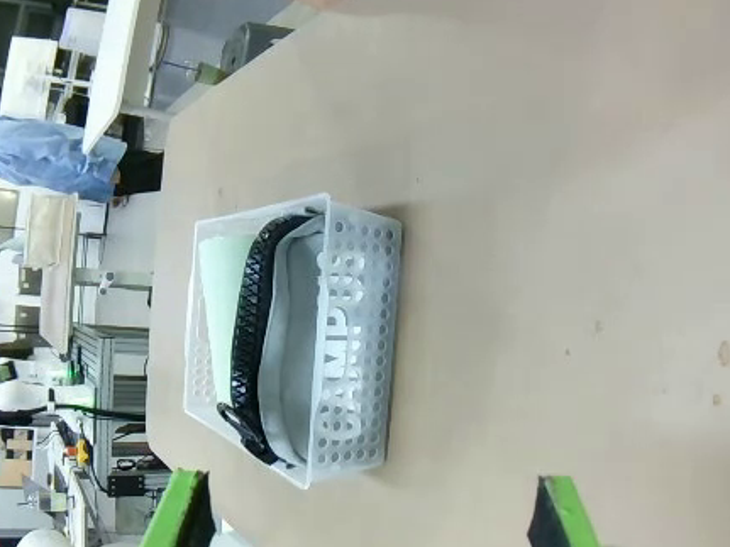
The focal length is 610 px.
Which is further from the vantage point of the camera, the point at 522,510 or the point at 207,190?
the point at 207,190

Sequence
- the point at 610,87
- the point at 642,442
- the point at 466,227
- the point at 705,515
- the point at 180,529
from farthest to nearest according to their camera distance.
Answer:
the point at 466,227
the point at 610,87
the point at 642,442
the point at 705,515
the point at 180,529

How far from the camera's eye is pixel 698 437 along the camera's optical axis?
0.860 feet

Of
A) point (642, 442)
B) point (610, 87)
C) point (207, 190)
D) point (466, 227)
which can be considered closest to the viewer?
point (642, 442)

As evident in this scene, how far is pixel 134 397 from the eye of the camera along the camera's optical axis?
214.0 centimetres

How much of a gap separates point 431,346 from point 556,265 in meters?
0.121

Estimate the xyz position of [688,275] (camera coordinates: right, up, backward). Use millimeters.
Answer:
(161, 0, -277)

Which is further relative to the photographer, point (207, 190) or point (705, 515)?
point (207, 190)

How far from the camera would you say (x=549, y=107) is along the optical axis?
361 millimetres

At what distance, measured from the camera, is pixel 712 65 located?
26.9 cm

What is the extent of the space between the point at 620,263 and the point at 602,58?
0.399 feet

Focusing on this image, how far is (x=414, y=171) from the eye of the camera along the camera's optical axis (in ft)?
1.542

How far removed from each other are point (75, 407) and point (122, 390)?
11.92 inches

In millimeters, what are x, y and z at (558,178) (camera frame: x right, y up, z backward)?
(116, 57, -353)

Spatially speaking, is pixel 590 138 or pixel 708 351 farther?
pixel 590 138

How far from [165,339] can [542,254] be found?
29.51 inches

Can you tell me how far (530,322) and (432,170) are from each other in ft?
0.481

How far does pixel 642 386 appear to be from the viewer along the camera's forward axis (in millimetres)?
293

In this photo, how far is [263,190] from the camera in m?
0.691

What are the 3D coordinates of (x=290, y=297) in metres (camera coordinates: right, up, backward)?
(-0.056, -0.018, -0.459)

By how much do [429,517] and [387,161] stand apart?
0.921 feet

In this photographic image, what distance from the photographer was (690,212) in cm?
27.9

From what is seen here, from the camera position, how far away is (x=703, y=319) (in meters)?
0.269
